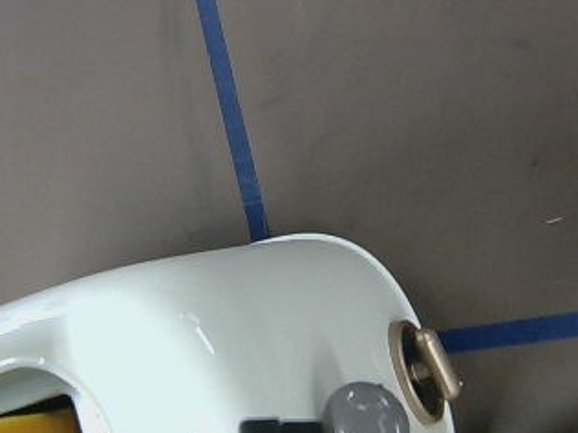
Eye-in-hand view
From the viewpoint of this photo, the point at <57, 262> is 0.45m away.
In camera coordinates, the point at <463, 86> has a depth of 0.37m.
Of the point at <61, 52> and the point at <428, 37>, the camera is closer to the point at <428, 37>.
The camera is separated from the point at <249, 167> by 0.41m.
